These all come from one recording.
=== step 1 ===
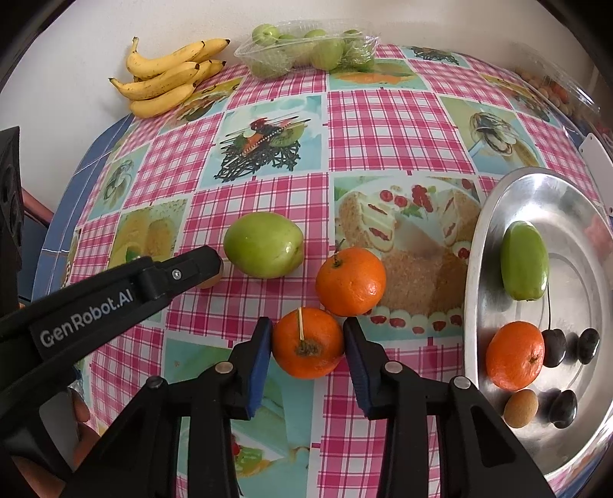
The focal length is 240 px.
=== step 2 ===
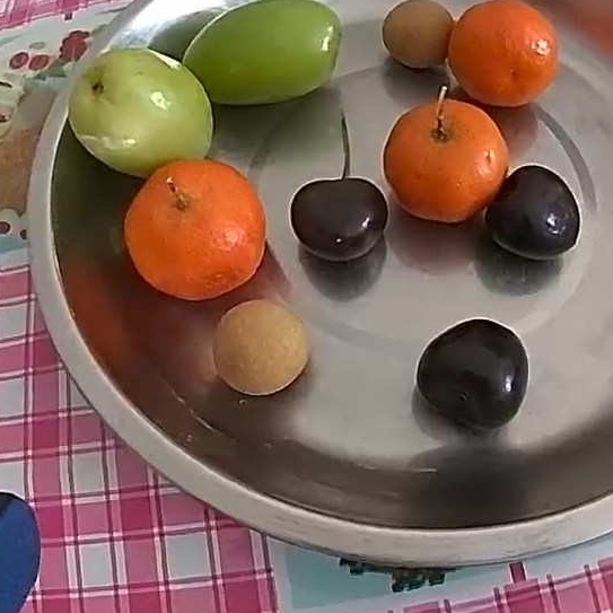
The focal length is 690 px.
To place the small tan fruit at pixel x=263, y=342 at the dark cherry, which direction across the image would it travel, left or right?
Right.
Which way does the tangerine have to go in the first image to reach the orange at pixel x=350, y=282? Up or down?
Up.
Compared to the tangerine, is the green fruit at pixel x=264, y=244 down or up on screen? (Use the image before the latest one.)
Up.
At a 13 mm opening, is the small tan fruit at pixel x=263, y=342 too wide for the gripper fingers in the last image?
Yes.
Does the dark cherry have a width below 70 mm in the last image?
Yes.
